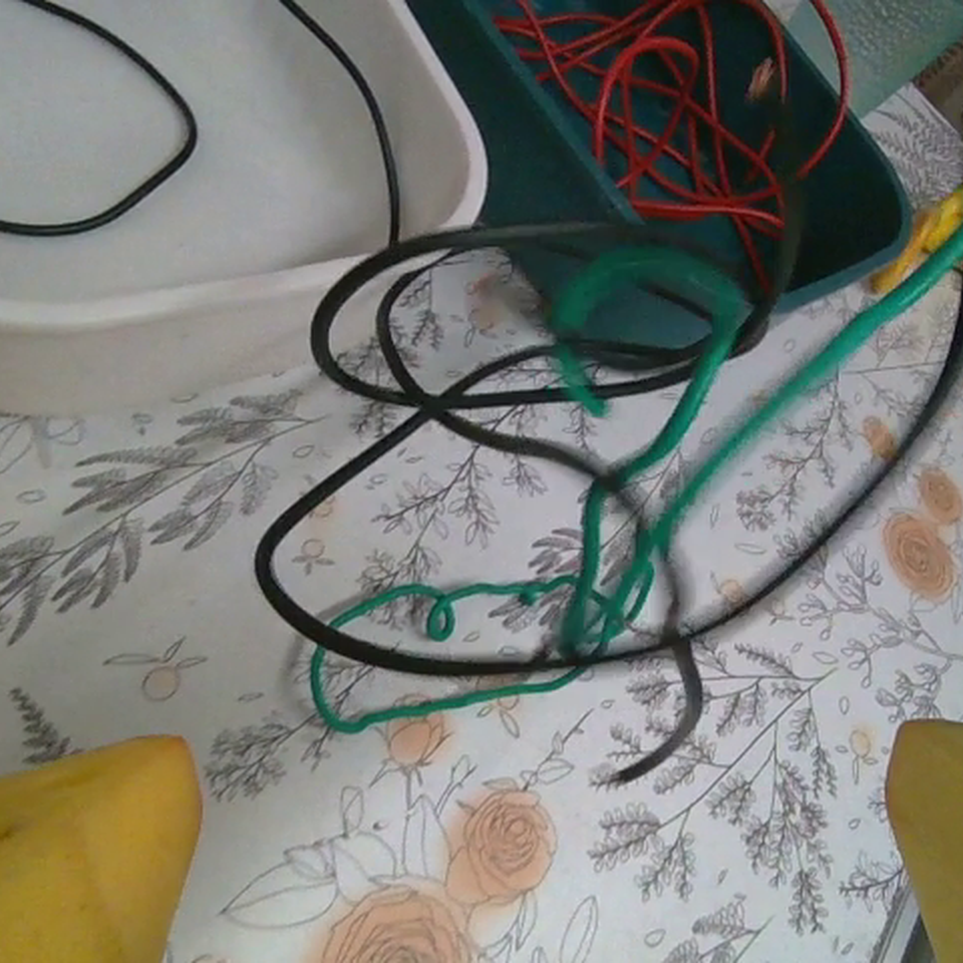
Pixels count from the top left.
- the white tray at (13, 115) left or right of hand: left
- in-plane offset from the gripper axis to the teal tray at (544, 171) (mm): right 3, up 52
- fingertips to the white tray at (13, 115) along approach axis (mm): 190
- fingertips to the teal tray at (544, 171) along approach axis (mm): 205
